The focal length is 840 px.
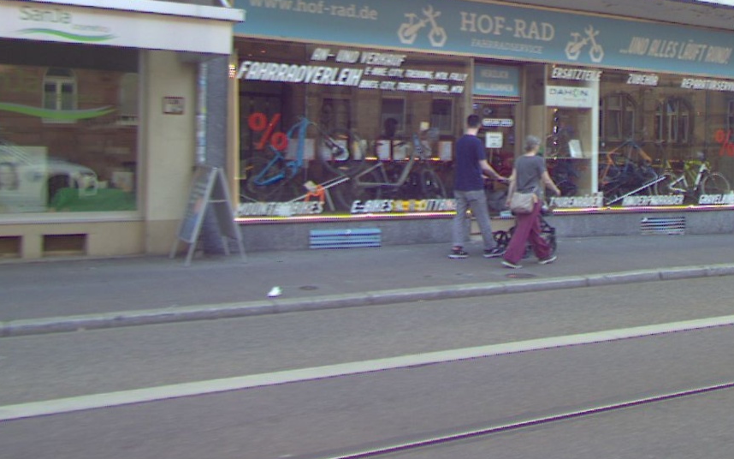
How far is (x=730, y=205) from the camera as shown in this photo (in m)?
15.1

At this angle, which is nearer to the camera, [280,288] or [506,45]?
[280,288]

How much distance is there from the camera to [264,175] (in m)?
11.8

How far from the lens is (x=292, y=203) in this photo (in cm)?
1128

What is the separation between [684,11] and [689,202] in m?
3.24

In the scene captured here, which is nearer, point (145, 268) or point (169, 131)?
point (145, 268)

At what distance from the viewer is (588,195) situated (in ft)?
44.9

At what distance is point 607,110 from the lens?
21.5m

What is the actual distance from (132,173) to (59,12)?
2593 mm

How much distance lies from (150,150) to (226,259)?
1.74 meters

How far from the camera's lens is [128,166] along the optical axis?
11445 millimetres

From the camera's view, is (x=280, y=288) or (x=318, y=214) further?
(x=318, y=214)

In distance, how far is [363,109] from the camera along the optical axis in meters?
19.7

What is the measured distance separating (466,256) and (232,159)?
3319 millimetres

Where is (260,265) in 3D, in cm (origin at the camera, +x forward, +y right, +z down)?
(958, -117, 37)

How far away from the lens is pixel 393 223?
11969 mm

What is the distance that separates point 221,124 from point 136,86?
3.66 feet

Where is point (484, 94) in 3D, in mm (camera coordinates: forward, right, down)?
(12911, 1835, -2015)

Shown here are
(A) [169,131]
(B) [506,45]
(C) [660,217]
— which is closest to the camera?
(A) [169,131]

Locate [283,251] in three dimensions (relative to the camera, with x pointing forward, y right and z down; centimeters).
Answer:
(1058, -102, 25)

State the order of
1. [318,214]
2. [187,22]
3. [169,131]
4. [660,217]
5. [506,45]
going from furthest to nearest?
1. [660,217]
2. [506,45]
3. [318,214]
4. [169,131]
5. [187,22]

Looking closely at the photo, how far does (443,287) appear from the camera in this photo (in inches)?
352

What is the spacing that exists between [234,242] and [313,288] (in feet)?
9.02
